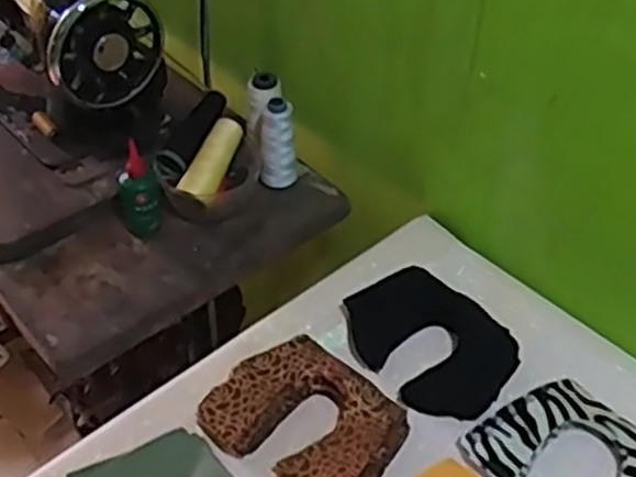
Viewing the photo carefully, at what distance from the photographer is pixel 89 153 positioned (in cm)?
98.0

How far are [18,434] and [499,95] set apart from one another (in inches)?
48.23

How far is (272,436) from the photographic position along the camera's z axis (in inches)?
28.23

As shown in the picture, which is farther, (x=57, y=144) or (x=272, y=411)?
(x=57, y=144)

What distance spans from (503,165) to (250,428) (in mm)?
364

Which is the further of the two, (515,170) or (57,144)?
(57,144)

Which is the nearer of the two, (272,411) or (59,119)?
(272,411)

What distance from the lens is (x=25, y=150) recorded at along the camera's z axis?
986mm

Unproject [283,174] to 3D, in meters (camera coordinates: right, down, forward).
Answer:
(-0.042, -0.079, 0.963)

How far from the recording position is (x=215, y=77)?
1098 millimetres

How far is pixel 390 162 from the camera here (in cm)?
91.8

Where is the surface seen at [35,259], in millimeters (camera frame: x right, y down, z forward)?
(-313, 24, 867)

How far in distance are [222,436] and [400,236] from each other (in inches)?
12.94

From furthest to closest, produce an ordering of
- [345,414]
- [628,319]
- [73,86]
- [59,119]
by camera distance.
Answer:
[59,119], [73,86], [628,319], [345,414]

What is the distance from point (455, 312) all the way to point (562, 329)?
113mm

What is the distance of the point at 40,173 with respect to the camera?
0.95 metres

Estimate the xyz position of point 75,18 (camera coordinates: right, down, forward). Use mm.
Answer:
(-263, -239, 837)

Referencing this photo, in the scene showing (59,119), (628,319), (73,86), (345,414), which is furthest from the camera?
(59,119)

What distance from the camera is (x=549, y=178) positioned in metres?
0.78

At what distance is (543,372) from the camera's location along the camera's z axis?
75.9cm

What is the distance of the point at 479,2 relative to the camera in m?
0.73

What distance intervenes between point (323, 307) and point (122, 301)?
0.689ft

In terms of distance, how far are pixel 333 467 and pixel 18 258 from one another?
0.43 meters
